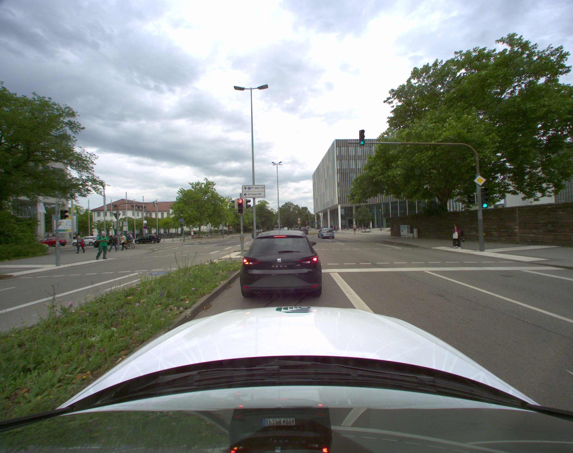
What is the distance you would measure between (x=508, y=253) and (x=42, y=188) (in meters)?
37.3

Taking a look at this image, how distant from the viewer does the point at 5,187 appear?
19369 mm

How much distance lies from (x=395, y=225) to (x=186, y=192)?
1525 inches

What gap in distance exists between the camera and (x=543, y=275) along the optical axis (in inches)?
240

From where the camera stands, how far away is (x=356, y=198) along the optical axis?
22.0m

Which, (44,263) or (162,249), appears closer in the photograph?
(44,263)

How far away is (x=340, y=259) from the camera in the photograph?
9678 millimetres

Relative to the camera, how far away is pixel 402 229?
23590 mm

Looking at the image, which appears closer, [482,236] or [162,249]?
[482,236]

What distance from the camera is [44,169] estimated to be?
2314cm

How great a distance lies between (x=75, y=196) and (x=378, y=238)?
34848 millimetres

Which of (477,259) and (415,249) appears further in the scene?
(415,249)

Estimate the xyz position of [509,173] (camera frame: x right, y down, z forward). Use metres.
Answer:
(20.68, -4.80, 20.26)

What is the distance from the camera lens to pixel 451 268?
7369 mm

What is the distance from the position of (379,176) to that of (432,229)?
7308 mm

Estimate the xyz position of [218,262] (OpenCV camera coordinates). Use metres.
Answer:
(-2.94, 1.51, 8.72)

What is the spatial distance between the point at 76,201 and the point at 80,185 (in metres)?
3.68

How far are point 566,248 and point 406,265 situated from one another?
927 cm

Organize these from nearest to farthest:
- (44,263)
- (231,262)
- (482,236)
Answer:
1. (231,262)
2. (44,263)
3. (482,236)

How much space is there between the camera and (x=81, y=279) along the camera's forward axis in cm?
774

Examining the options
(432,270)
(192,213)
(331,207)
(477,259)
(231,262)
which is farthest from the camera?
(331,207)

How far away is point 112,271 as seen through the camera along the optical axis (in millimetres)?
9337

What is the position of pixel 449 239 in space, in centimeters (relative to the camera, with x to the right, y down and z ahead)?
(1338, 118, 1799)
